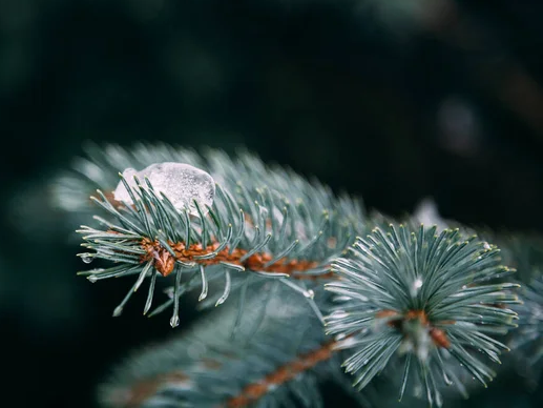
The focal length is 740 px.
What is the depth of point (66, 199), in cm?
24.1
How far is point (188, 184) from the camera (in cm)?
20.3
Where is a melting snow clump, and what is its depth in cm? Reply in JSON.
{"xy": [172, 185], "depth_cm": 20.4}
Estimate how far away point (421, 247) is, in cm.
18.1
